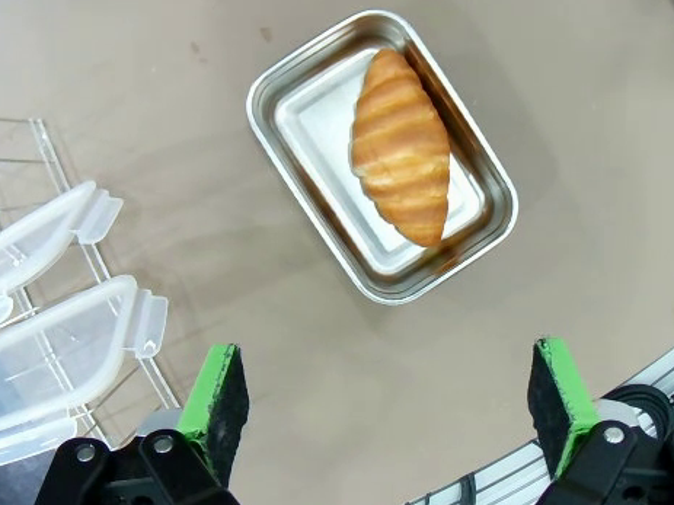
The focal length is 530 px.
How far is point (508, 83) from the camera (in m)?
0.403
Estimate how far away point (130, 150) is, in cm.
39.6
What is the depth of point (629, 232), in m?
0.414
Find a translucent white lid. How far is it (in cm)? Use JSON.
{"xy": [56, 361], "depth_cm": 39.8}
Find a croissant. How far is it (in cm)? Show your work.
Location: (398, 130)
Endpoints: (400, 56), (400, 233)
Apparent size = 233 - 56 = 177 px
Physical size: about 12.9 cm
Distance from the camera = focal length * physical size / apparent size = 530 * 12.9 / 177 = 38.6 cm
